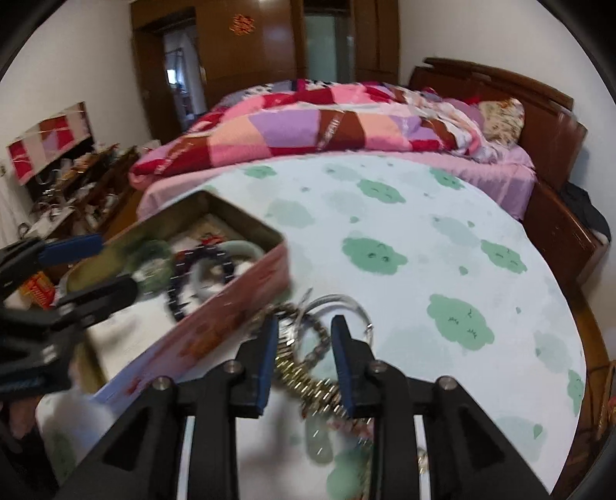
Depth of the jade pendant located at (320, 439) from the viewer?
Options: 193 mm | 119 mm
119 mm
How far does the jade pendant located at (320, 439) sit from the tin located at (216, 327)?
Options: 66 mm | 105 mm
105 mm
Depth reading at the tin located at (216, 327)?
Options: 73 mm | 157 mm
157 mm
Which one is deeper in the image, the spot at (450, 299) or the spot at (374, 100)?
Options: the spot at (450, 299) | the spot at (374, 100)
the spot at (374, 100)
